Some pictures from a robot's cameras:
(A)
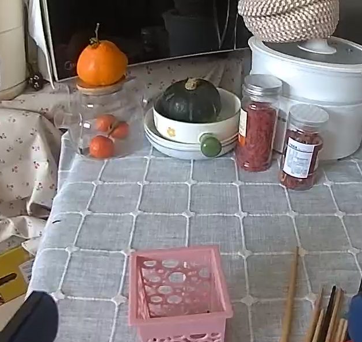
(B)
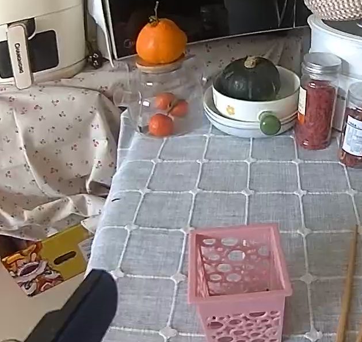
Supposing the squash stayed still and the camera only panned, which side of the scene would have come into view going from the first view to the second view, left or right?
left

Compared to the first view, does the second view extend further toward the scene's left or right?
left

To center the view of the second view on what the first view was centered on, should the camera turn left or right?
right

